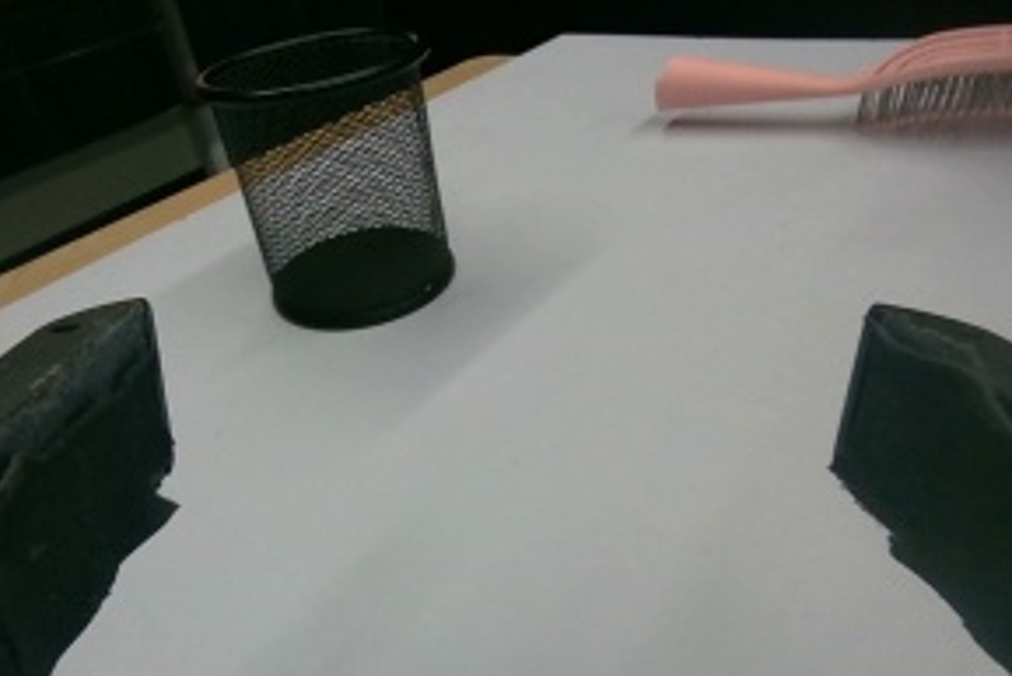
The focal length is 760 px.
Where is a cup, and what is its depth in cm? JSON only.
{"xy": [344, 183], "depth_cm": 28.3}
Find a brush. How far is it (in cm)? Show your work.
Location: (933, 78)
Edge pixels: (910, 43), (910, 124)
Apparent span = 124 - 43 = 81 px
Actual span ~ 4.1 cm
Depth = focal length * actual span / apparent span = 760 * 4.1 / 81 = 38.5 cm
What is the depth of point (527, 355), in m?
0.281
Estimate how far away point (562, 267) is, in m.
0.332
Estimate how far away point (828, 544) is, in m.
0.191
